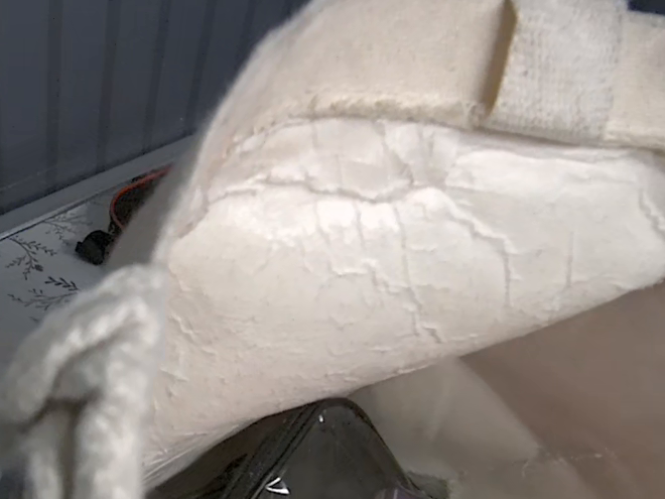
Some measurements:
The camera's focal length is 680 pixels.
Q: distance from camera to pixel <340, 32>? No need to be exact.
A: 14 cm
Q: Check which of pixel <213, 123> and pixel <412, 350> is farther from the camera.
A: pixel <412, 350>
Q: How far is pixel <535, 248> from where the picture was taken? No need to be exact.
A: 18 cm
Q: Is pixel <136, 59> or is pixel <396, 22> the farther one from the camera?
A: pixel <136, 59>
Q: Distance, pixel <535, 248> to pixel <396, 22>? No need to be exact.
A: 6 cm
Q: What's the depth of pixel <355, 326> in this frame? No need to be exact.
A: 17 cm
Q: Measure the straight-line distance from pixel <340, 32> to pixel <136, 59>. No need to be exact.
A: 49 cm
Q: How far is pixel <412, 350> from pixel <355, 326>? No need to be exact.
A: 2 cm
